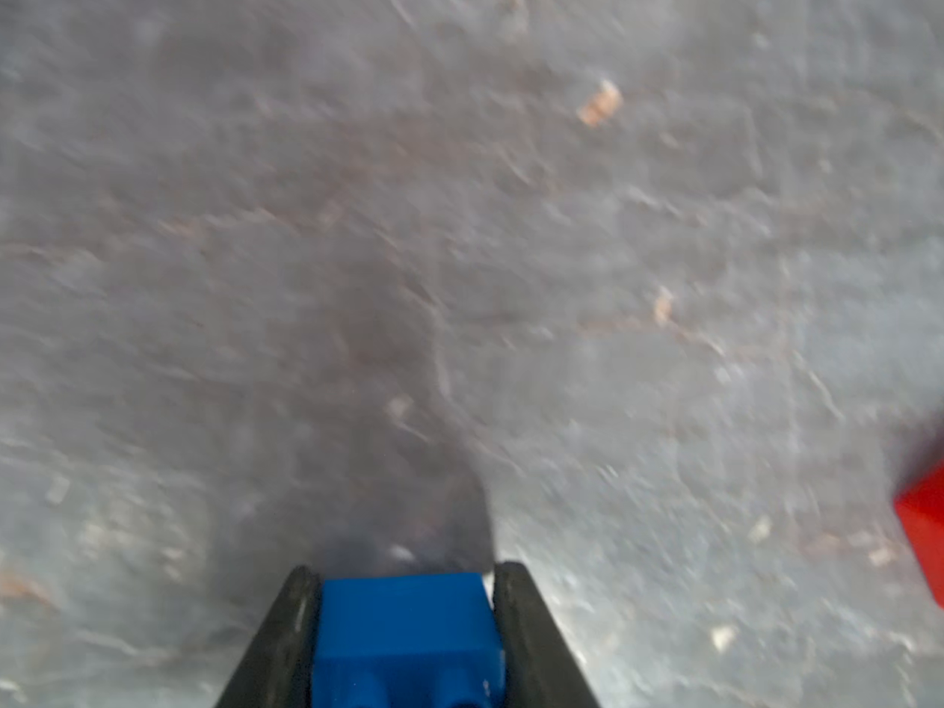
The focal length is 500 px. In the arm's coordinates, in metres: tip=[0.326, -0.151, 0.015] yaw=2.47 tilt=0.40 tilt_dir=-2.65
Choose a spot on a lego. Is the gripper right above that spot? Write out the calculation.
Lego: pixel (409, 662)
Where the gripper would land: (400, 599)
Error right in the picture ≈ -0.002 m
Error up in the picture ≈ 0.005 m, ignoring height (the point only appears below the landing spot because of the viewpoint)
Picture right, in the arm's axes = (cos(yaw), sin(yaw)) = (cos(2.47), sin(2.47)) = (-0.783, 0.622)
Picture up, in the arm's axes = (-sin(yaw), cos(yaw)) = (-0.622, -0.783)
Move = error right · picture right + error up · picture up = -0.002 · (-0.783, 0.622) + 0.005 · (-0.622, -0.783) = (-0.002, -0.005) m
Goal = tip + move = (0.326, -0.151) + (-0.002, -0.005) = (0.324, -0.156) m
Distance to move = √((-0.002)² + (-0.005)²) = 0.005 m
Lined up (within 0.02 m)? 0.005 < 0.02, so yes
